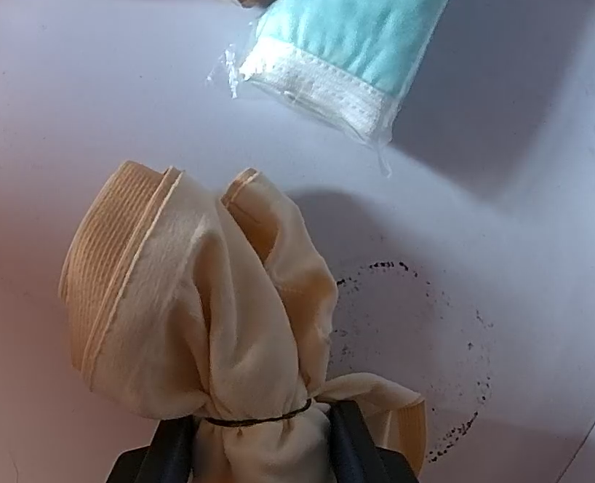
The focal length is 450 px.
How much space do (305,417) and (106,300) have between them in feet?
0.163

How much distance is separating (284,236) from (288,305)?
1.6cm

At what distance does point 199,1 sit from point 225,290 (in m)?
0.112

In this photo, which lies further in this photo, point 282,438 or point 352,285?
point 352,285

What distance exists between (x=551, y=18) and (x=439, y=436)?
0.165 m

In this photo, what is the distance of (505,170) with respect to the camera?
0.138 meters

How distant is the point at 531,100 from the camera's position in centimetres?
13.8

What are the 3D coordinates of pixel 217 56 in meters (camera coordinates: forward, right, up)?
(0.140, -0.026, 0.063)

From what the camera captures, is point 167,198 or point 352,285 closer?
point 167,198

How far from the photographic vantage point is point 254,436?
8.7 centimetres

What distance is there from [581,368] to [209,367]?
0.140 meters

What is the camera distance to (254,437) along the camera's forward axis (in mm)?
87

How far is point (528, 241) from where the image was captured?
139 mm

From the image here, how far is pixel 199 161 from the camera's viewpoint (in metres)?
0.140

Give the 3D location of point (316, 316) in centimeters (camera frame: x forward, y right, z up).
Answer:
(10.2, 0.4, -1.7)

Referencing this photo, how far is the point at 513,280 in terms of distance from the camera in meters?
0.139

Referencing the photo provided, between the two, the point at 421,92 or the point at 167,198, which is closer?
the point at 167,198

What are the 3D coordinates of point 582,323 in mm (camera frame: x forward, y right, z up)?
(139, 107, -27)

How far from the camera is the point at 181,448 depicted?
85mm

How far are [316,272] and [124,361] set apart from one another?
48 mm

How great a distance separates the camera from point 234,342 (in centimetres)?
8.7
